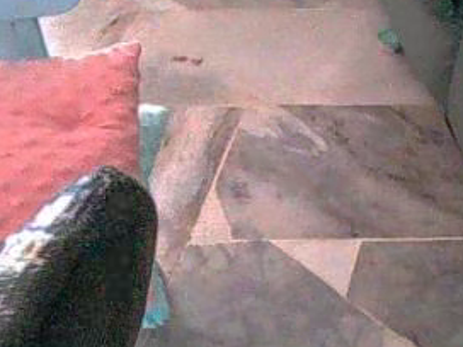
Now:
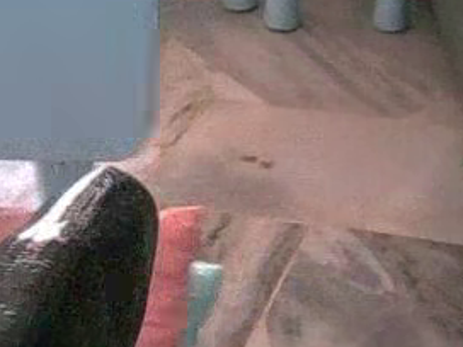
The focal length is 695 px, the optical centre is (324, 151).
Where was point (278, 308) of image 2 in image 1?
[225, 178]
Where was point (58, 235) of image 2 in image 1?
on the gripper
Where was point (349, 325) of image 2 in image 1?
[291, 182]
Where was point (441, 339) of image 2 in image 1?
[373, 181]
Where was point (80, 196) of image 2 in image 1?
on the gripper
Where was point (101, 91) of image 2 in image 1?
out of view
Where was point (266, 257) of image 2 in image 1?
[208, 138]
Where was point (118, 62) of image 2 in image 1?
out of view
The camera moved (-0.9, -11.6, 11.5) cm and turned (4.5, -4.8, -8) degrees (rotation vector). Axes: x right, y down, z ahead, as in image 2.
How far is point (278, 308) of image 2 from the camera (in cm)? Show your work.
In image 1: (225, 178)
Lens distortion: small
Corrected for the turn = (225, 178) rotated by (-4.5, 4.8, 8) degrees = (277, 222)
Parallax in y = 222 - 308 = -86 px
Pixels from centre = 222 - 151 = 71 px
Depth = (focal length * move down - pixels from centre * move ahead) / parallax = (695 * (-11.6) - 71 * 11.5) / (-86) = (-8062 - 816.5) / (-86) = -8878.5 / (-86) = 103.2 cm
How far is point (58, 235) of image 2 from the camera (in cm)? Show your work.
In image 1: it moves with the camera, so can't triangulate
Estimated depth ~ 7.4 cm
